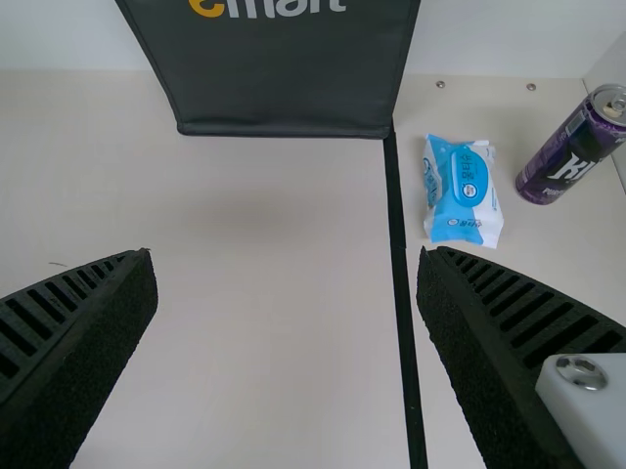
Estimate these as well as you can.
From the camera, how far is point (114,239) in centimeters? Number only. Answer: 46.5
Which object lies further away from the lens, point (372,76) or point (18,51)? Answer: point (18,51)
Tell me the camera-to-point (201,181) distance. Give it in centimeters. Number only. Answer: 50.2
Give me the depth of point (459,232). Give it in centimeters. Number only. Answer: 44.8
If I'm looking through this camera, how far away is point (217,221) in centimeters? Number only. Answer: 47.8
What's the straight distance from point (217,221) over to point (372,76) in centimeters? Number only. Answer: 25.4
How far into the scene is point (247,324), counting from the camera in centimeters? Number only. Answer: 42.4
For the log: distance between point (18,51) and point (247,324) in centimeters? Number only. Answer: 52.9
